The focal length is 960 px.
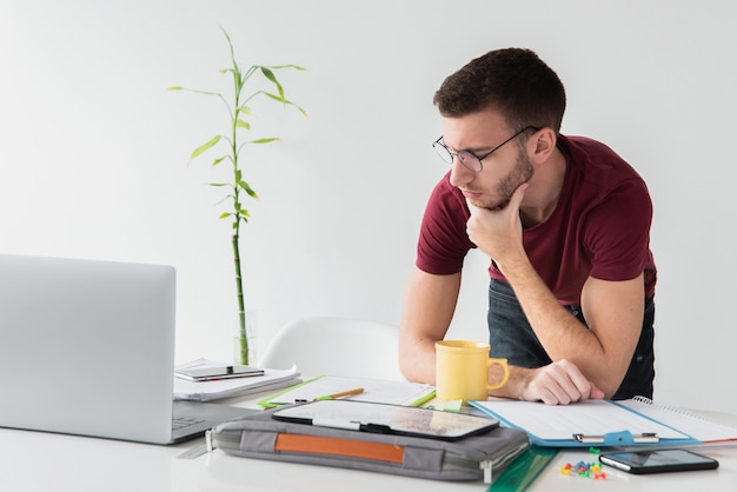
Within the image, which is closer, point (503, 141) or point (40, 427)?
point (40, 427)

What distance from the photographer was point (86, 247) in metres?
4.05

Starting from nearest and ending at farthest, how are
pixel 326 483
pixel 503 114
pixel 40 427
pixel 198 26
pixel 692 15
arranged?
pixel 326 483
pixel 40 427
pixel 503 114
pixel 692 15
pixel 198 26

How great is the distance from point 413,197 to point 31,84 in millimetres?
1771

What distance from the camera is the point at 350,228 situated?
359 centimetres

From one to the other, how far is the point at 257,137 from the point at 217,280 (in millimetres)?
598

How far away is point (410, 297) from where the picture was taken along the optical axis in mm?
2191

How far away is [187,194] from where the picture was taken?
3.86 metres

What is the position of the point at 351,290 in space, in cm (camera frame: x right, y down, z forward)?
(-6, 16, 360)

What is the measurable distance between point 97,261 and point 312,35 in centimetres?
231

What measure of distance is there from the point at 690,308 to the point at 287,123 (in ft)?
5.23

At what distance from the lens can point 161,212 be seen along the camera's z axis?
12.8 feet

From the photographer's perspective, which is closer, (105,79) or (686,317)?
(686,317)

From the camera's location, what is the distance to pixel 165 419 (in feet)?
4.65

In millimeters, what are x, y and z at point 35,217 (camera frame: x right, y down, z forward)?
(-1425, -124, 4133)

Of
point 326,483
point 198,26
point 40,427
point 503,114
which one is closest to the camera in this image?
point 326,483

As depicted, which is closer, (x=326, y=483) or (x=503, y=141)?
(x=326, y=483)

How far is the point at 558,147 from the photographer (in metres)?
2.20

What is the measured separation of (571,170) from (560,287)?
0.98 ft

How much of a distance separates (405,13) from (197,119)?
37.3 inches

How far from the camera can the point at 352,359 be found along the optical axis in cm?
244

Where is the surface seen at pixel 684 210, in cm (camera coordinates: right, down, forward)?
(102, -12, 312)

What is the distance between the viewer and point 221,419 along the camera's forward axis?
1566 millimetres
